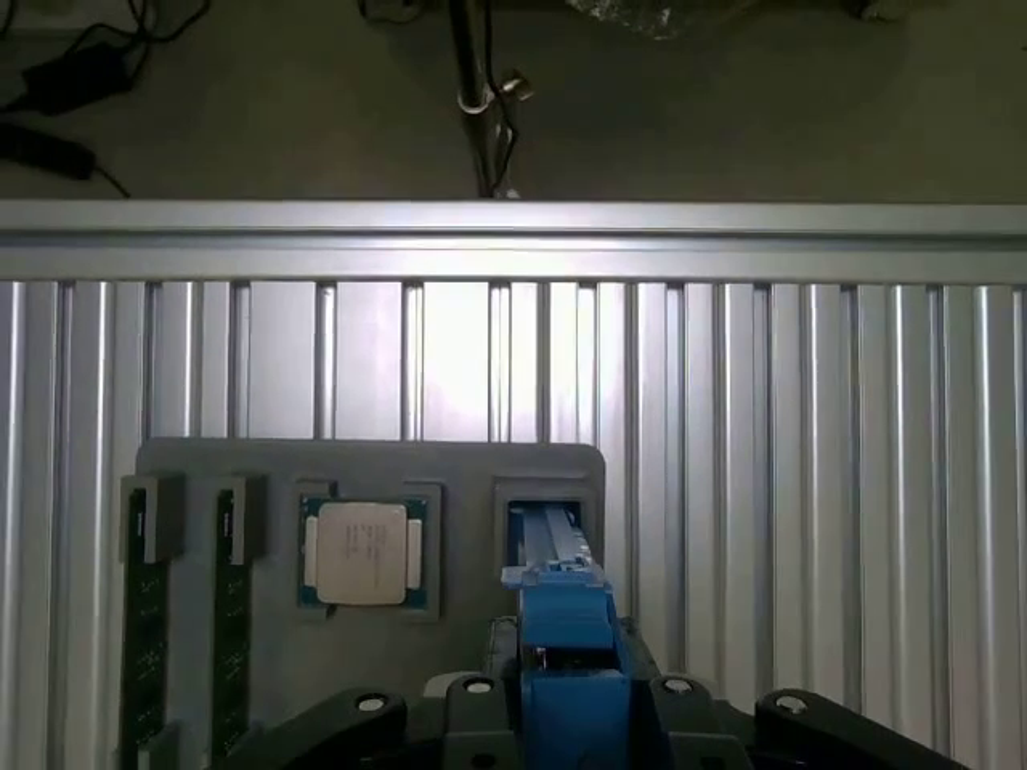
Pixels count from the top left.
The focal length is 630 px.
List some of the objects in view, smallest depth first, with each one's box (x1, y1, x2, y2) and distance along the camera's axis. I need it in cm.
green RAM module: [210, 483, 258, 760]; 26.0 cm
green RAM module: [120, 488, 168, 770]; 26.0 cm
gray plastic tray: [136, 440, 605, 768]; 27.2 cm
metal pole: [448, 0, 496, 197]; 45.0 cm
black power adapter: [18, 43, 133, 116]; 110.4 cm

